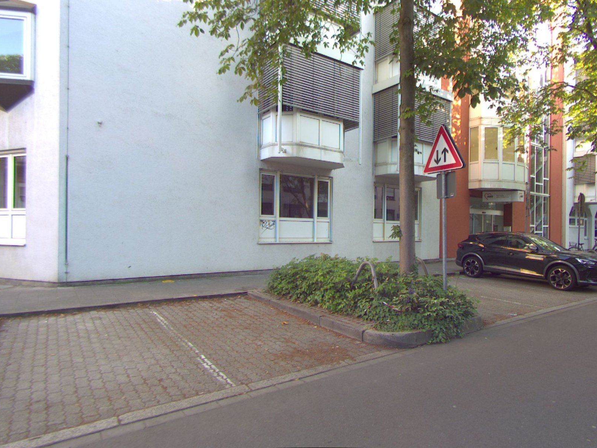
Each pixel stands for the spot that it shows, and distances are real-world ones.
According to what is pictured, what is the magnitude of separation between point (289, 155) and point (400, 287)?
590 centimetres

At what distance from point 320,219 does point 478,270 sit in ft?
19.6

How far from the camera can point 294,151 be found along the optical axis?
33.5 ft

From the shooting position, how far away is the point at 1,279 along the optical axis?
8.96m

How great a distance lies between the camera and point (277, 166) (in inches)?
444

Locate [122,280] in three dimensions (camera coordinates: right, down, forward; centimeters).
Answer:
(-415, 128, 898)

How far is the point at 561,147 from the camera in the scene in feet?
75.6

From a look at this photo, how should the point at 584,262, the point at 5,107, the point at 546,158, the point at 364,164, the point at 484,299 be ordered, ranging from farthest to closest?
1. the point at 546,158
2. the point at 364,164
3. the point at 584,262
4. the point at 5,107
5. the point at 484,299

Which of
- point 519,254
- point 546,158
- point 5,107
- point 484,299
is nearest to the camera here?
point 484,299

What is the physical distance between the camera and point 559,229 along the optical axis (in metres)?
23.1

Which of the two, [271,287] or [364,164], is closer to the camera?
[271,287]

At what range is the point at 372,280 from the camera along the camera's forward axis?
5.84m

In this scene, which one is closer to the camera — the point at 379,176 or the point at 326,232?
the point at 326,232

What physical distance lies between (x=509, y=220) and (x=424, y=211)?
25.8 feet

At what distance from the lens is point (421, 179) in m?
15.0

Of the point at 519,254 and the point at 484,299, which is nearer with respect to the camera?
the point at 484,299

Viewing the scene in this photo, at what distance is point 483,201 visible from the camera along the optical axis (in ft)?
68.8

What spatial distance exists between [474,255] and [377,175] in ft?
14.4

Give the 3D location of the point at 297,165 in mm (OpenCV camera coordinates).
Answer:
(0, -1783, 11659)

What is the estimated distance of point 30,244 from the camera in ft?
28.0

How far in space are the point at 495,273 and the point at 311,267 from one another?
866cm

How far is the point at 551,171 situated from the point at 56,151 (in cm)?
2578

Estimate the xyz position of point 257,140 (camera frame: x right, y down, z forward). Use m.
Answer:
(-1.19, -2.34, 10.92)
